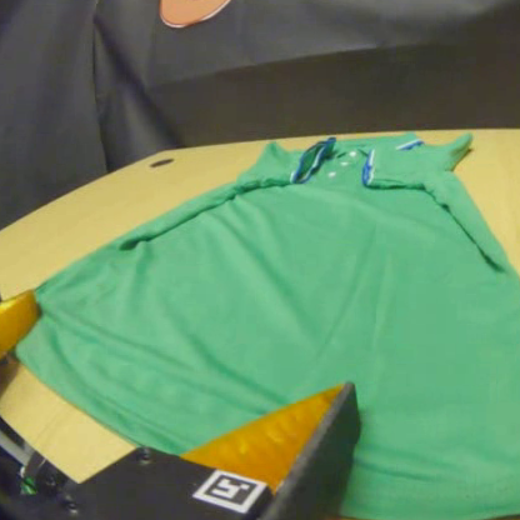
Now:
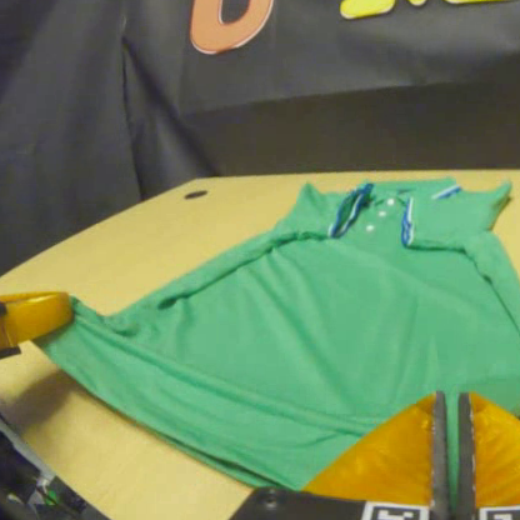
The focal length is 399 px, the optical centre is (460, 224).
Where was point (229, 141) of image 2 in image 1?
[194, 112]
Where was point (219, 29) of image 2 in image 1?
[188, 3]
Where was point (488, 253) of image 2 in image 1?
[446, 187]
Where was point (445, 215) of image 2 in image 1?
[406, 161]
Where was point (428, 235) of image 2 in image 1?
[388, 175]
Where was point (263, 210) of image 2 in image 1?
[227, 168]
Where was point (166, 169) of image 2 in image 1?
[133, 141]
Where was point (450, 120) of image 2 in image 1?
[412, 82]
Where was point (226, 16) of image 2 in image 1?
out of view
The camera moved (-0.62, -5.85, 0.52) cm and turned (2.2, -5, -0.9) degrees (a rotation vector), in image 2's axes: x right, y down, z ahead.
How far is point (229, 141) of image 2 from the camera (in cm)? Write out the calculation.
In image 1: (194, 112)
Lens distortion: too large to triangulate
Depth by eye ≈ 79.4 cm
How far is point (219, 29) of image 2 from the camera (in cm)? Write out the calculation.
In image 1: (188, 3)
Lens distortion: too large to triangulate
Depth by eye ≈ 70.0 cm
